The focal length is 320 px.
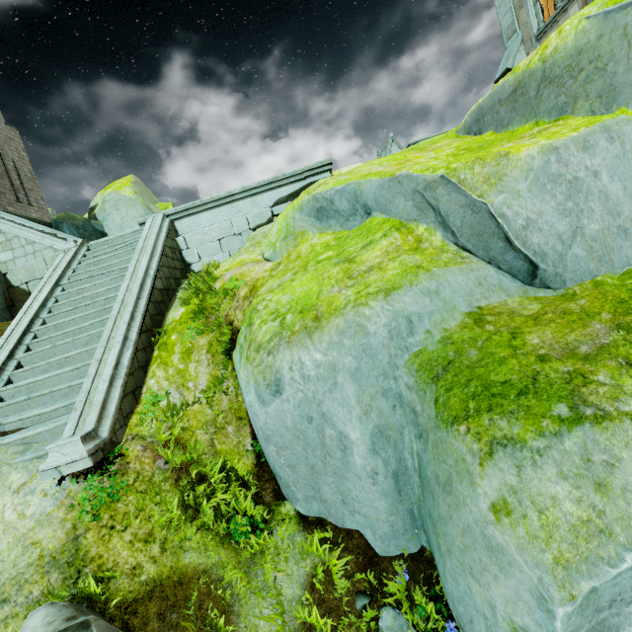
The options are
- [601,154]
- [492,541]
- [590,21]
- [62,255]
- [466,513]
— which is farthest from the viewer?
[62,255]

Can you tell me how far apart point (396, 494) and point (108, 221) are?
19283mm

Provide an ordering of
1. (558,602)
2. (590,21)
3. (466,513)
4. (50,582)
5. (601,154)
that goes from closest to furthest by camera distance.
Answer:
(558,602) < (466,513) < (50,582) < (601,154) < (590,21)

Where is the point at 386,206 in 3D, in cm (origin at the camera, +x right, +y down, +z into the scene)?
(121, -188, 543)

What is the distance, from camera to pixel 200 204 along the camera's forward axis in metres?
9.56

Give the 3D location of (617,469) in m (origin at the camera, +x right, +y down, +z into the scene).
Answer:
(2.19, 1.12, 2.30)

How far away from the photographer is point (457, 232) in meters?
4.23

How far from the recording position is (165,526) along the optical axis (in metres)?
3.87

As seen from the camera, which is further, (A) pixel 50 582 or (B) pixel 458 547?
(A) pixel 50 582

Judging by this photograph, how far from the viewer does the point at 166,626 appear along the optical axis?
3.33m

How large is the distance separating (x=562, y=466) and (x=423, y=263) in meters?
2.55

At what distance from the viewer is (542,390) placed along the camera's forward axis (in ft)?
8.89

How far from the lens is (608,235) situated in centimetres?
356

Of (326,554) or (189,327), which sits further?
(189,327)

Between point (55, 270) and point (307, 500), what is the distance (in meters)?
8.91

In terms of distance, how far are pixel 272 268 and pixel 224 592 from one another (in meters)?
5.15

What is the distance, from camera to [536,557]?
215 centimetres

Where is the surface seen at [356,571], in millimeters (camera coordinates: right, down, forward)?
(495, 3086, 3820)

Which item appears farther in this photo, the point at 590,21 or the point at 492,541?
the point at 590,21

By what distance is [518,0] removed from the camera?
11.4 metres

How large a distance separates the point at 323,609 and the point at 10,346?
7.41 m

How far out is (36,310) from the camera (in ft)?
23.6

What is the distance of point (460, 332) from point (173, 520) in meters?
4.31
